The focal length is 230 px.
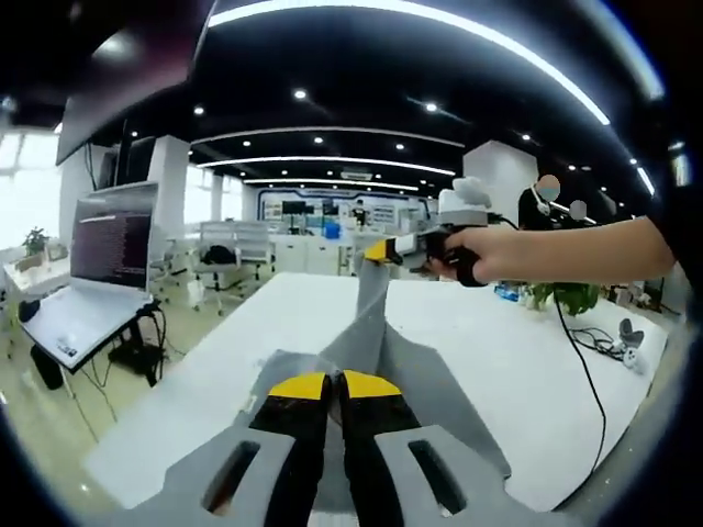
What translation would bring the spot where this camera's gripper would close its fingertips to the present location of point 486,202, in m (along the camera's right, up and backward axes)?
(0.184, 0.134, -0.129)

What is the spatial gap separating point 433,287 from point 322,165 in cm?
461.7

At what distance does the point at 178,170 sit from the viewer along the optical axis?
3.21 m

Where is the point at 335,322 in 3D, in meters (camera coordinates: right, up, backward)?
(-0.028, -0.157, -0.653)

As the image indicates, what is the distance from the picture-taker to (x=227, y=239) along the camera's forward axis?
2.61 meters

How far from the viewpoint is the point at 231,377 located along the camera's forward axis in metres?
0.36

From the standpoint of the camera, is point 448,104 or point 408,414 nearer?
point 408,414

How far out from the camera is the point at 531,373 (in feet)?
1.20

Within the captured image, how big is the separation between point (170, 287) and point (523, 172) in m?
5.84

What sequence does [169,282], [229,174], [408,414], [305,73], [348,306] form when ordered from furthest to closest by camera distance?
[229,174] → [169,282] → [305,73] → [348,306] → [408,414]

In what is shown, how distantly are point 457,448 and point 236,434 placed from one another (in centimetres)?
6.8

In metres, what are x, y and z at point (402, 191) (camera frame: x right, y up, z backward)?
(1.326, 1.752, -5.106)

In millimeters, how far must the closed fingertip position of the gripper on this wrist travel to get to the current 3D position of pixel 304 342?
435

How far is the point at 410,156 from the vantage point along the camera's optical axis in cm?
477.6

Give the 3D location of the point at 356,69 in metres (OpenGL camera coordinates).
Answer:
(0.135, 2.397, -2.075)

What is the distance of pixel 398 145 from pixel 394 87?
2020 mm

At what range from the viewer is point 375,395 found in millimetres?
85

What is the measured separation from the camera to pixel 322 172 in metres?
5.04

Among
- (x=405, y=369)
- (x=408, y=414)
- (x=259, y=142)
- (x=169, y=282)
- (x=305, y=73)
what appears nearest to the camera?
(x=408, y=414)

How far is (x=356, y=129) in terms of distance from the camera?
3635mm

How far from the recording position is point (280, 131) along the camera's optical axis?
12.066 ft

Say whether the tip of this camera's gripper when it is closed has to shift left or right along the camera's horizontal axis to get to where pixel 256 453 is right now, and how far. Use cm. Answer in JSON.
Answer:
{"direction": "left", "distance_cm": 2.4}

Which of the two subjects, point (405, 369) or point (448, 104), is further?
point (448, 104)

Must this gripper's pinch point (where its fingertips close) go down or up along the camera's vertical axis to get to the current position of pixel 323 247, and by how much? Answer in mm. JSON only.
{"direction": "up", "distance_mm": 290}

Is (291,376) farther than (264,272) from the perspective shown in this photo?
No

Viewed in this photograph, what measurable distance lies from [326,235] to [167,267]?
2.42 meters

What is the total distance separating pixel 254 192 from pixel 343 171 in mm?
2132
